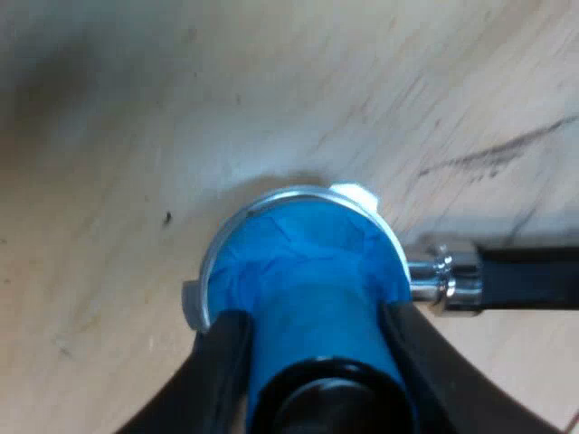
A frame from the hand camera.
* **distance from pixel (x=1, y=372) to pixel (x=269, y=234) (centimeters):** 10.9
* **camera-to-pixel (x=555, y=24) distance (centimeters):** 19.4
* **point-to-point distance pixel (x=43, y=170)–pixel (x=555, y=24) (centimeters):** 17.8
* **depth at pixel (x=420, y=402) (centimeters):** 9.2
